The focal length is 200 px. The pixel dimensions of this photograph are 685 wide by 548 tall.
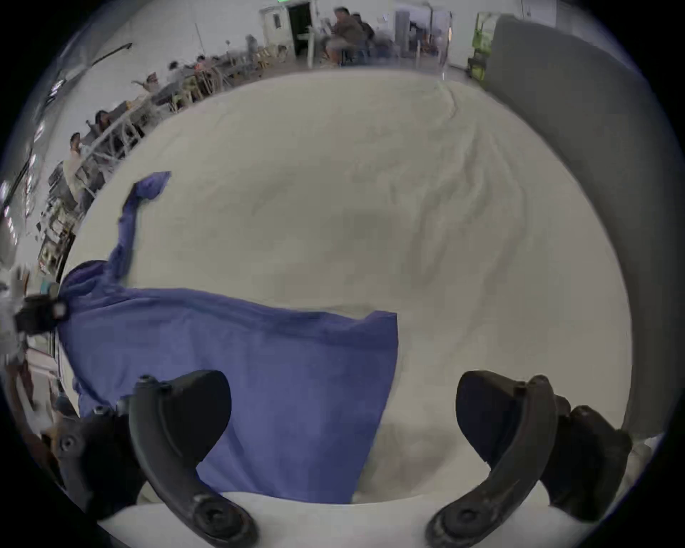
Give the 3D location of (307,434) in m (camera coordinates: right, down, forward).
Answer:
(-0.028, 0.130, 0.130)

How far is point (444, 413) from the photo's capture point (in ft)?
0.43

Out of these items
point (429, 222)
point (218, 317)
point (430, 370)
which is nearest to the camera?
point (430, 370)

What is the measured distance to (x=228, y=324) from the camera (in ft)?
0.56

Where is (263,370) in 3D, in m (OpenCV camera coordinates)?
(-0.068, 0.083, 0.153)

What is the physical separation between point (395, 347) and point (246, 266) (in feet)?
0.54

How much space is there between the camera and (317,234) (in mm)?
208

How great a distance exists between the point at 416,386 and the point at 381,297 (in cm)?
8.3

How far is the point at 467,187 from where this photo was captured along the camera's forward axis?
0.761 feet

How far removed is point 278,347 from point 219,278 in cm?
10.2

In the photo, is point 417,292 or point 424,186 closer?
point 417,292

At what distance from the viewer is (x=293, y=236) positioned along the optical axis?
209mm

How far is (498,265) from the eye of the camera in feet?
0.60

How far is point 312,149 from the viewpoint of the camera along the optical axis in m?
0.28

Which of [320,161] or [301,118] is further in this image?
[301,118]

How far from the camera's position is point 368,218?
21.4 cm

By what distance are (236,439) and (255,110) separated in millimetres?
668

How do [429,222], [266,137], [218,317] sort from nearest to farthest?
[218,317] → [429,222] → [266,137]

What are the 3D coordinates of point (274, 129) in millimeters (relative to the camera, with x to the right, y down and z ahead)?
(-136, -289, 324)

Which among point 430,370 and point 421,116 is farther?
point 421,116

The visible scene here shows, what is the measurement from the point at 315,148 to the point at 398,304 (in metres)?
0.27

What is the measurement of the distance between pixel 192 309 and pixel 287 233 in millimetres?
137

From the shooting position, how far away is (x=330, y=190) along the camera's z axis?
23.5 centimetres
